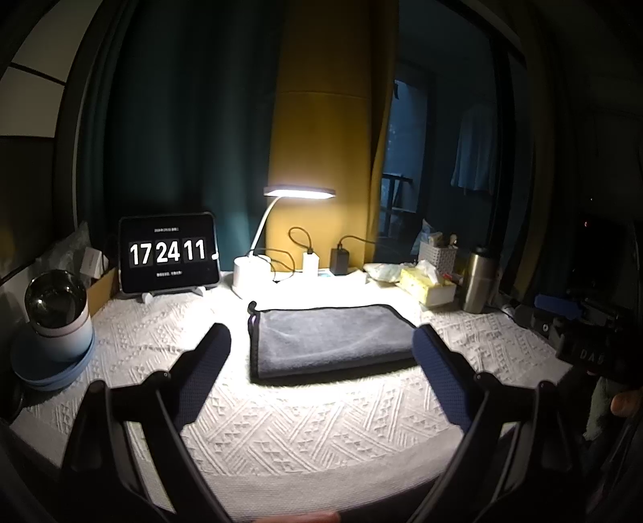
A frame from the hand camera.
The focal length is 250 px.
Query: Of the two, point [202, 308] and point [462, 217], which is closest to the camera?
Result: point [202, 308]
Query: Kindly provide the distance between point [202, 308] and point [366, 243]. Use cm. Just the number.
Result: 48.0
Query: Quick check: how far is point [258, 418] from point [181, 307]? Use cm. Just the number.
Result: 30.7
